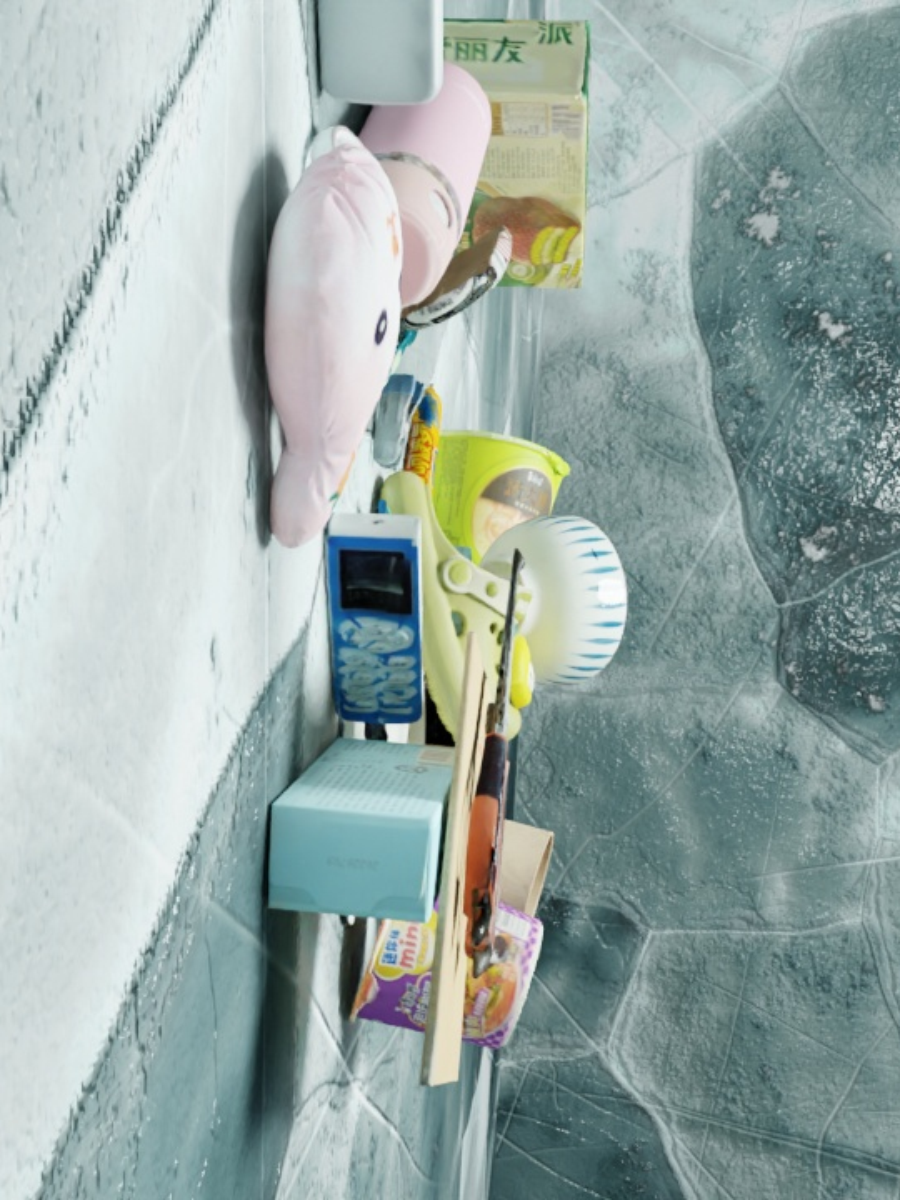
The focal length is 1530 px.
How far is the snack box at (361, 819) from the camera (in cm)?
75.9
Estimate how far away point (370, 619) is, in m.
0.793
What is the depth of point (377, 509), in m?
0.859
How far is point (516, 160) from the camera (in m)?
1.009
